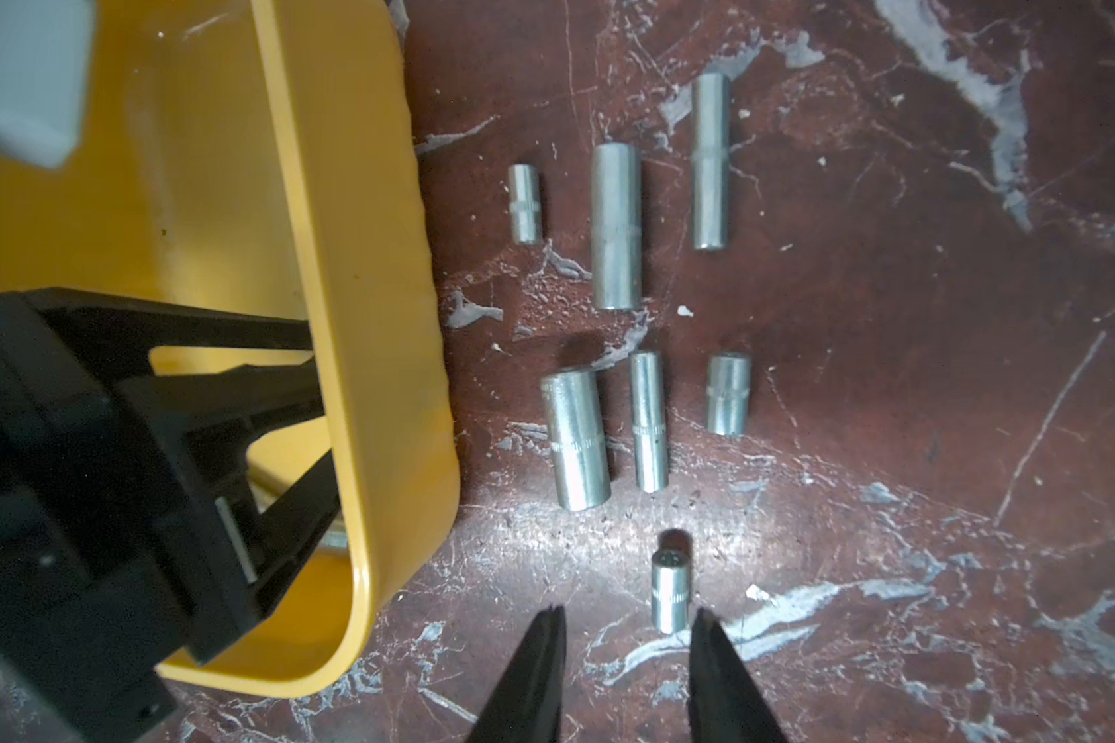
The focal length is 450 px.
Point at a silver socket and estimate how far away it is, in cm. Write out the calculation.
Position in the image: (577, 438)
Endpoints: (566, 369), (587, 507)
Size in the image = √((587 - 566)² + (507 - 369)²) = 140 px
Actual size ≈ 4.7 cm
Distance = focal length × actual size / size in the image = 450 × 4.7 / 140 = 15.1 cm
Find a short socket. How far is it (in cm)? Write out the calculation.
Position in the image: (727, 366)
Endpoints: (725, 435), (730, 352)
Size in the image = √((730 - 725)² + (435 - 352)²) = 83 px
Actual size ≈ 2.6 cm
Distance = focal length × actual size / size in the image = 450 × 2.6 / 83 = 14.1 cm
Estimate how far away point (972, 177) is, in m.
0.130
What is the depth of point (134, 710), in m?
0.093
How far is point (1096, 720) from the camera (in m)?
0.145
